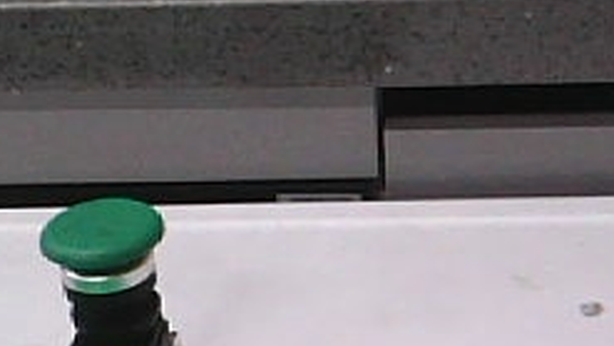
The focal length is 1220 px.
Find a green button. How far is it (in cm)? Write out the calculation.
Pixel: (100, 235)
Edge pixels: (40, 243), (163, 228)
Size in pixels = √((163 - 40)² + (243 - 228)²) = 124 px
Real size ≈ 3.7 cm
Distance = focal length · real size / size in pixels = 1220 · 3.7 / 124 = 36.4 cm
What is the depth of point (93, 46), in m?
0.514
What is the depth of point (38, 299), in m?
0.491
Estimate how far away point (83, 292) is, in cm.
37.7
